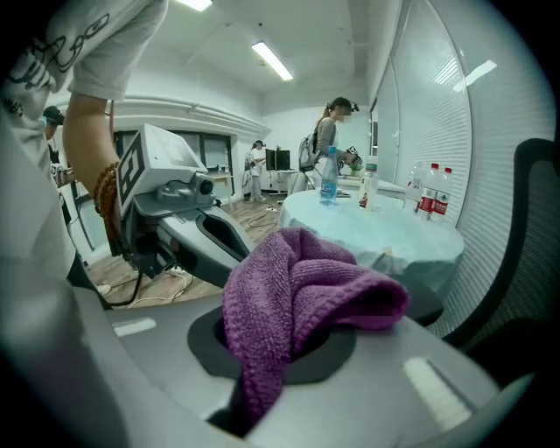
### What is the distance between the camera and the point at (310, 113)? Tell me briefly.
The distance between the lens and the point at (310, 113) is 357.6 cm.

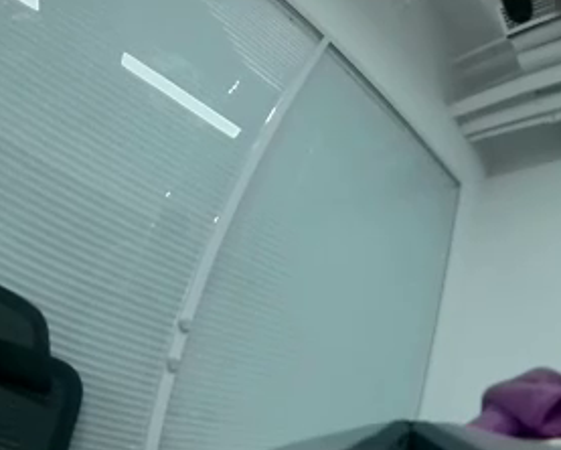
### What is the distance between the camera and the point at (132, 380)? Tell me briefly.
The distance between the lens and the point at (132, 380) is 79.0 cm.

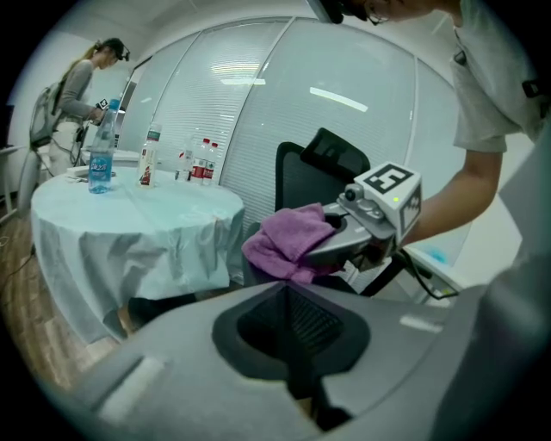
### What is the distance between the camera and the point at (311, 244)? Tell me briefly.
The distance between the lens and the point at (311, 244) is 13.4 cm.

